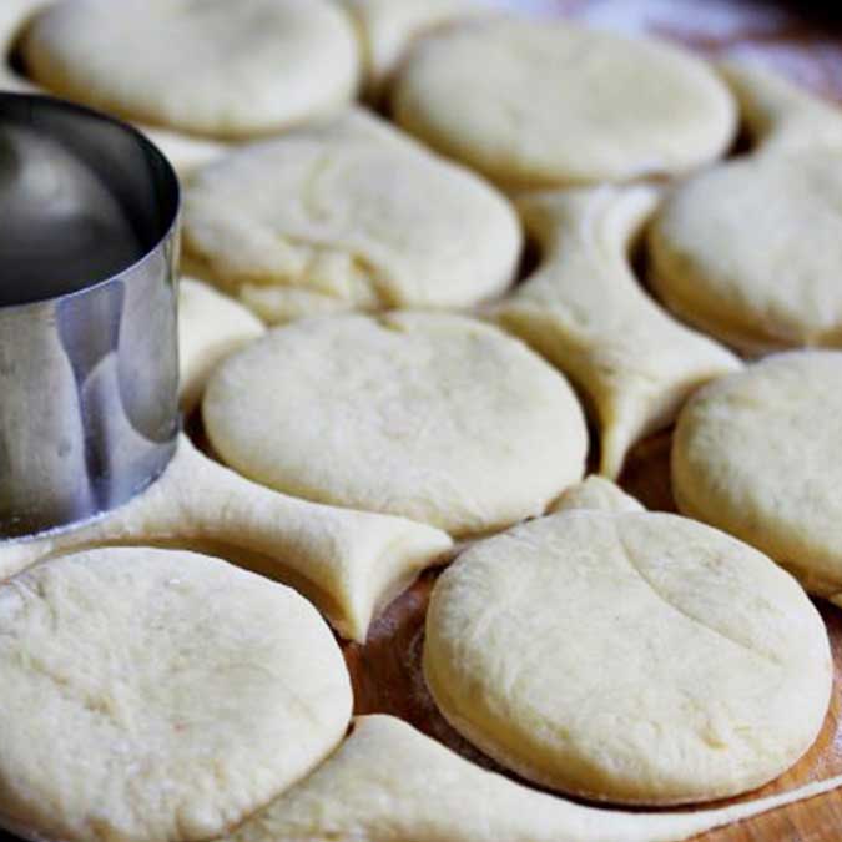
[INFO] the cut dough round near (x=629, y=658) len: 7.0 centimetres
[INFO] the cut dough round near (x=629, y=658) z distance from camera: 46.8 centimetres
